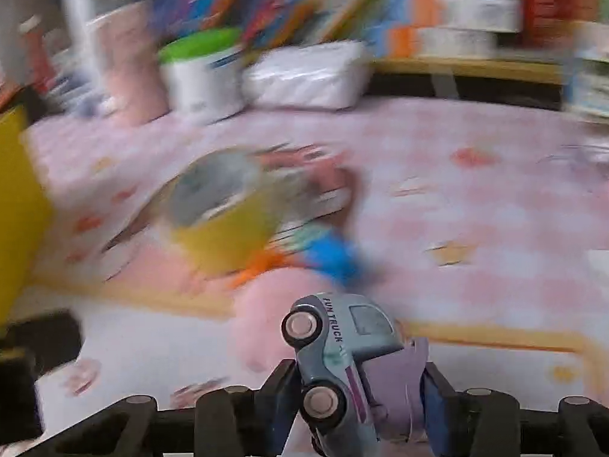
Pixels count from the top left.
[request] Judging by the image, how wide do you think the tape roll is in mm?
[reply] I'd put it at 75 mm.
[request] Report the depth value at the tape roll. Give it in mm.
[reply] Approximately 278 mm.
